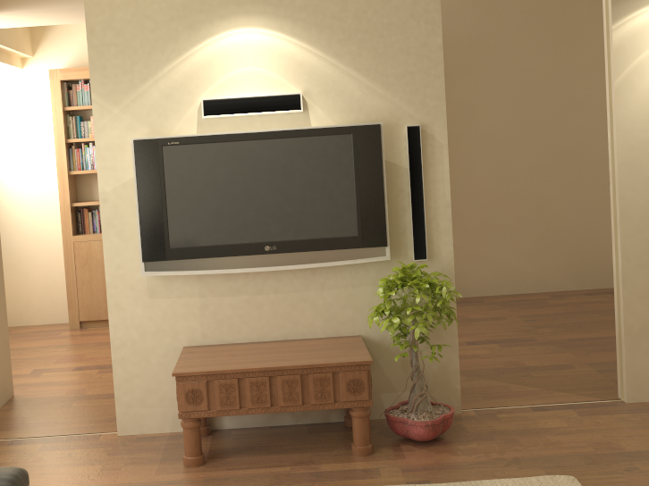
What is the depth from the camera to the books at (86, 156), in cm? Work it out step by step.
Opposite edges: (86, 143), (86, 169)
True size across the line of sight ≈ 25.0 cm
Size in pixels = 169 - 143 = 26 px
Focal length ≈ 790 px
Depth = focal length * true size / size in pixels = 790 * 25.0 / 26 = 759.6 cm
